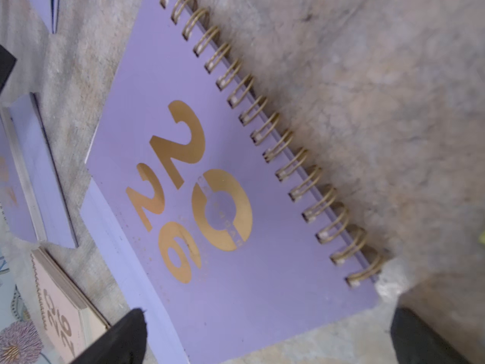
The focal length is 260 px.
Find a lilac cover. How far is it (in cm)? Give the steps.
Location: (266, 291)
Endpoints: (131, 33), (289, 337)
Size in pixels = sqrt((289 - 131)^2 + (337 - 33)^2) = 343 px
Physical size: about 16.0 cm
Distance = focal length * physical size / size in pixels = 260 * 16.0 / 343 = 12.1 cm
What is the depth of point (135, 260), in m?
0.196
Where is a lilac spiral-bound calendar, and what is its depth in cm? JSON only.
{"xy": [258, 266], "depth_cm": 11.9}
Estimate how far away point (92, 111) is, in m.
0.191
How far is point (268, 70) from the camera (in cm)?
10.4
